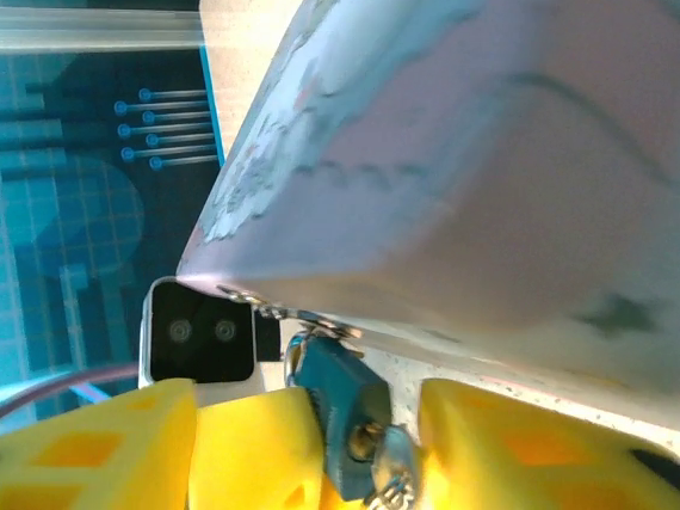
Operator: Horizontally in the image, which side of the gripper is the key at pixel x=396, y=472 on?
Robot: right
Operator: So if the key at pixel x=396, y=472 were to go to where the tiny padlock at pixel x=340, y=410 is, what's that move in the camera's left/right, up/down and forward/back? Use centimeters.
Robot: 0.9 to the left / 0.8 up / 0.8 forward
